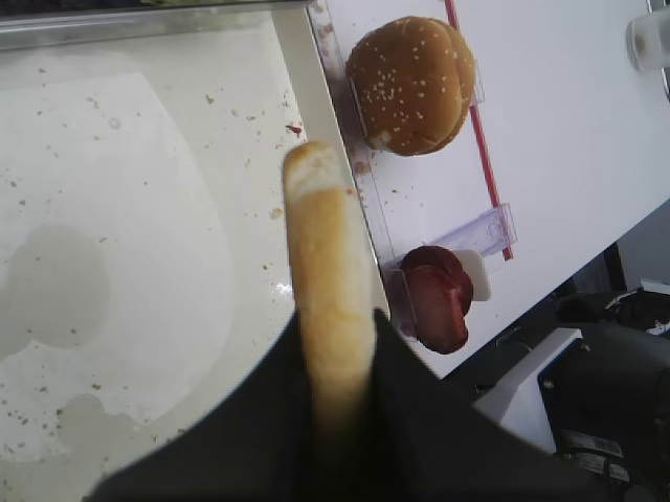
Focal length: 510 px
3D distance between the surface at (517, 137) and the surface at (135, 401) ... 405 mm
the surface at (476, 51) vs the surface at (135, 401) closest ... The surface at (135, 401)
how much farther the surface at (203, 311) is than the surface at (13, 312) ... 56 mm
